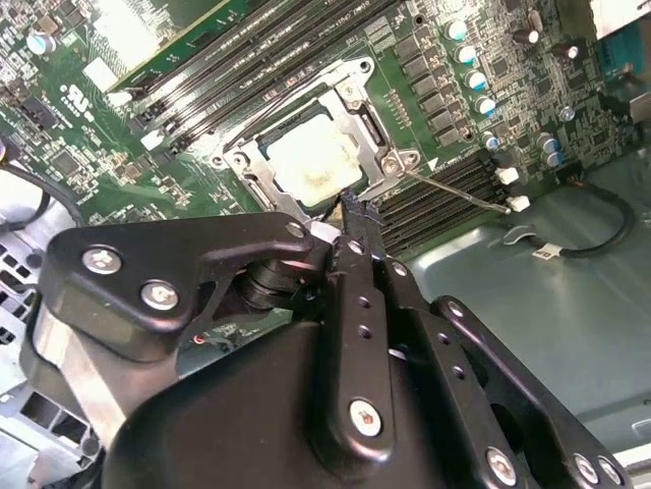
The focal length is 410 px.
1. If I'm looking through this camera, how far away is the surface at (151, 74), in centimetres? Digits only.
18
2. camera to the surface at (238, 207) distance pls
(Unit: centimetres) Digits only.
24
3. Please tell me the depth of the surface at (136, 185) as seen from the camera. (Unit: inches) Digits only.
9
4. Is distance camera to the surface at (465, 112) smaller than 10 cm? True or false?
False.
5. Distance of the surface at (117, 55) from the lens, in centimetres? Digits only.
20
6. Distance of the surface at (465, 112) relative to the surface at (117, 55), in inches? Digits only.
7
